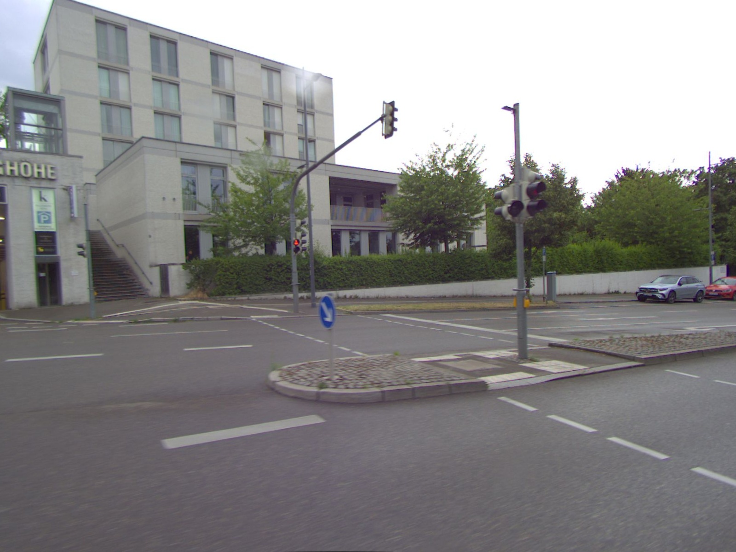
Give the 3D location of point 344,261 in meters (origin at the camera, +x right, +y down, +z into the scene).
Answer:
(-1.36, -0.78, 25.77)

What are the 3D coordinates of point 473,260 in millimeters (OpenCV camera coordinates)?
(6876, -995, 30235)

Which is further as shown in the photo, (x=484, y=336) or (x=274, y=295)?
(x=274, y=295)

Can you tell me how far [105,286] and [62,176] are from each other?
18.8 ft

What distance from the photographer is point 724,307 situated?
21.7m

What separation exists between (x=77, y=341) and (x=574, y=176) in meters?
23.1

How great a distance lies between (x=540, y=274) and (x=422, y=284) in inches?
403

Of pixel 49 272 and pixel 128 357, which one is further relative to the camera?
pixel 49 272

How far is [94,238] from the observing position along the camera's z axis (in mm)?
30227

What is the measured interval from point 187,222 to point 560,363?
23698 mm

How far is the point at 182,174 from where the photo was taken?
2612 cm

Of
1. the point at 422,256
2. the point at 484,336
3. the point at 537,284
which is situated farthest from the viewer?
the point at 537,284

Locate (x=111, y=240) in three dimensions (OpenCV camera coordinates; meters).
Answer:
(-17.13, -2.28, 29.31)

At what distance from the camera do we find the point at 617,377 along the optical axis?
6.57m

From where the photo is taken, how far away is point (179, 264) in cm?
2216

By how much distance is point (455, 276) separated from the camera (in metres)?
29.1

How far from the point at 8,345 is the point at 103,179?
25.4 m

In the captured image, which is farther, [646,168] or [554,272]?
[646,168]

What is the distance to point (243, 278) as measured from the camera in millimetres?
22962

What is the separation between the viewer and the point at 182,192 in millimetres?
25765

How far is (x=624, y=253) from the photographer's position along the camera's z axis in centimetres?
3781

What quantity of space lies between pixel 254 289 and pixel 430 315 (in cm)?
1046

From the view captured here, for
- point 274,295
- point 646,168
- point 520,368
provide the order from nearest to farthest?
1. point 520,368
2. point 274,295
3. point 646,168
